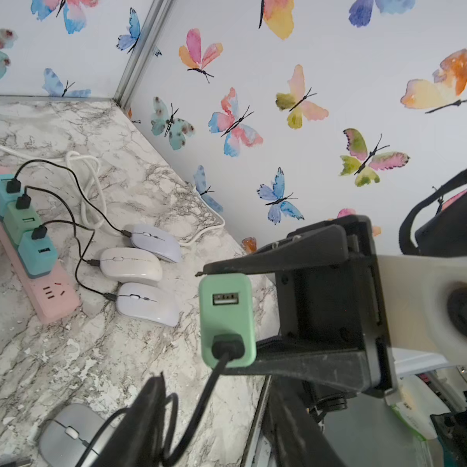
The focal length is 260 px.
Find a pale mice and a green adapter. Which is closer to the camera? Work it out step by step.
Pale mice: pixel (131, 264), depth ≈ 43.8 cm
Green adapter: pixel (225, 319), depth ≈ 11.5 cm
Comparison: 11.5 < 43.8
Closer: green adapter
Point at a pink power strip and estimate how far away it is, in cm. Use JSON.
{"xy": [51, 296], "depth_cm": 33.4}
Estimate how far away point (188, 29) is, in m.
0.649
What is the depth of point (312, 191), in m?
0.664
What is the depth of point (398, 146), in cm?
55.6
